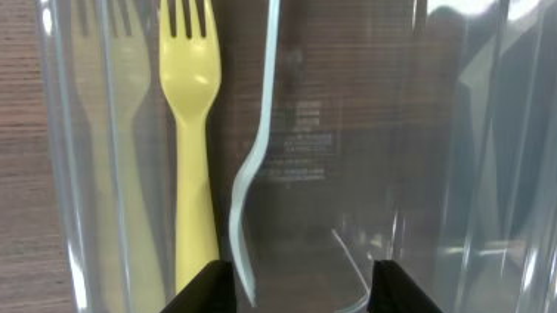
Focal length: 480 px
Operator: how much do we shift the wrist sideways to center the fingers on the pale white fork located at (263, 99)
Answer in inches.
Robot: It's 0.8 in to the left.
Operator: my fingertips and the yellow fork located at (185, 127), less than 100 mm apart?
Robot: No.
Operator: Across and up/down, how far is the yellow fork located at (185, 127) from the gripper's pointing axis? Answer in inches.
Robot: Go 2.0 in to the left and 0.9 in down.
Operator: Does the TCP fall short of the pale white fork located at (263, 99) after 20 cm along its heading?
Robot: No.
